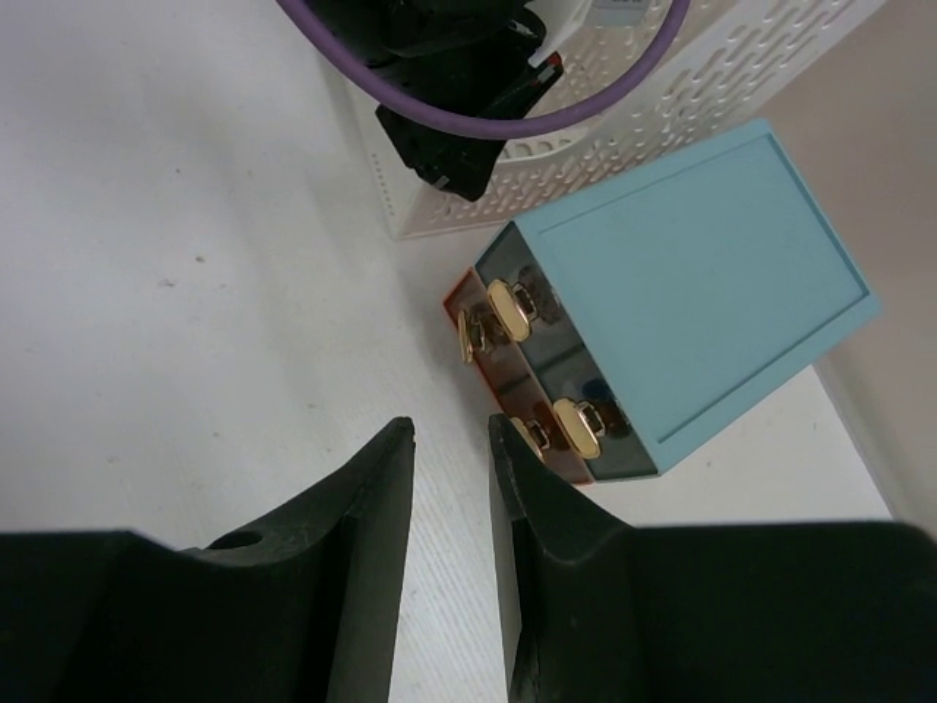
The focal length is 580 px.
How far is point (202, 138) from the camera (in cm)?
42.5
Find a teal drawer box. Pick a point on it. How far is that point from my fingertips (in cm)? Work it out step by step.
Where the fingertips would meet: pixel (451, 430), depth ≈ 14.9 cm
Teal drawer box: pixel (639, 308), depth ≈ 33.1 cm
Ahead = object depth - fingertip depth = 33.1 - 14.9 = 18.2 cm
Right of the fingertips ≈ 10.1 cm
Down from the fingertips ≈ -4.6 cm
Total distance = sqrt(ahead^2 + right^2 + down^2) = sqrt(18.2^2 + 10.1^2 + (-4.6)^2) = 21.3 cm
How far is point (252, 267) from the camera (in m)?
0.41
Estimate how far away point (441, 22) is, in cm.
22.6
